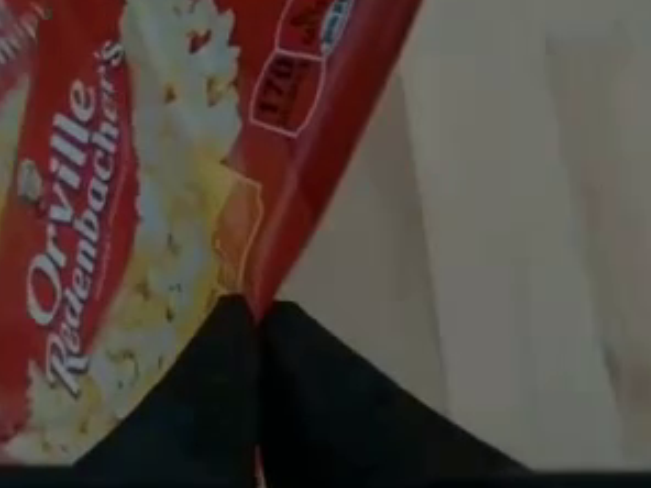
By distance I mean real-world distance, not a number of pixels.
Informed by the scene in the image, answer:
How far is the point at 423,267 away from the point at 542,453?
0.195ft

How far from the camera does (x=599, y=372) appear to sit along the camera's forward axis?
218mm

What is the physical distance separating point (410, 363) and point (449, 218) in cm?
4.5

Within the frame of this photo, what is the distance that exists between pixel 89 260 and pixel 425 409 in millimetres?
80

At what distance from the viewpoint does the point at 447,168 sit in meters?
0.223

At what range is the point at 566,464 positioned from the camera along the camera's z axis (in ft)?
0.692

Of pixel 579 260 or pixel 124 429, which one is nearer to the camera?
pixel 124 429

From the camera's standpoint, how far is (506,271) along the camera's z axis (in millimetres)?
220

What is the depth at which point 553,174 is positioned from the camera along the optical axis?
0.229 metres

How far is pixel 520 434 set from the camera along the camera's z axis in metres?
0.210

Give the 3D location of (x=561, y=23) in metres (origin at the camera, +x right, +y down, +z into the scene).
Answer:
(0.074, -0.071, 0.241)

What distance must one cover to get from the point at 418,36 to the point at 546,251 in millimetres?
77

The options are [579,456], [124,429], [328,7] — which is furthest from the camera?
[579,456]

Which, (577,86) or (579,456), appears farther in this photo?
(577,86)

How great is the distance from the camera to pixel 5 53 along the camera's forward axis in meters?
0.190

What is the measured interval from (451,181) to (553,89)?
0.046 m

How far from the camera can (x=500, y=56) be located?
0.234 m

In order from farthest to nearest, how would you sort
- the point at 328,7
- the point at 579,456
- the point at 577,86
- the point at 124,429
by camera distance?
the point at 577,86 → the point at 579,456 → the point at 328,7 → the point at 124,429

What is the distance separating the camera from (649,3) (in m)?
0.247

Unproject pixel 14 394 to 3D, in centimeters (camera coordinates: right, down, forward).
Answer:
(-6.7, 3.3, 14.5)

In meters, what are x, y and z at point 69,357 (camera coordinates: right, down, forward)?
(-0.050, 0.022, 0.134)

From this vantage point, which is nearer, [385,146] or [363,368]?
[363,368]

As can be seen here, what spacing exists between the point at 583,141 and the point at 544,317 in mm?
57
